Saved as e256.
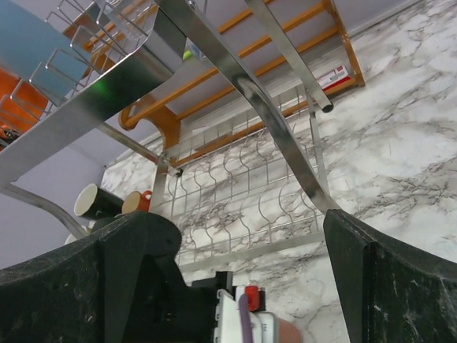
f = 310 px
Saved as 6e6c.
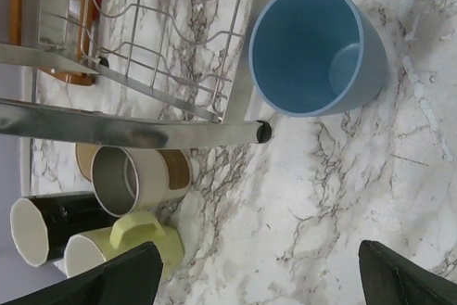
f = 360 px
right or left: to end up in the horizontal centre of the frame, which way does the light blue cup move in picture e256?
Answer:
Right
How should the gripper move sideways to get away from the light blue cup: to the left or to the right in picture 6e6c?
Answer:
Left
